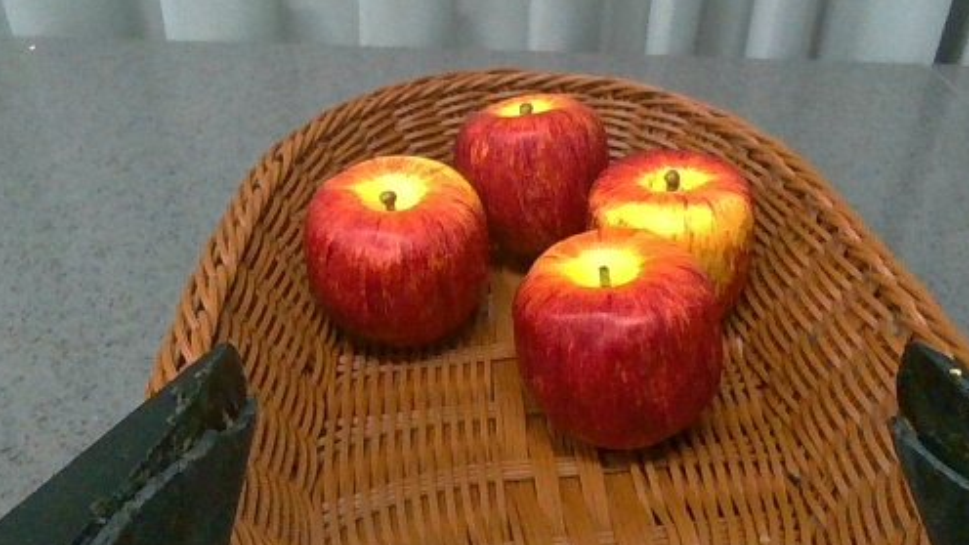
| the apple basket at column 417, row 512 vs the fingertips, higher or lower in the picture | lower |
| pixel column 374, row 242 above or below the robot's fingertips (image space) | above |
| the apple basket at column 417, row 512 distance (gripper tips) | 17 cm |
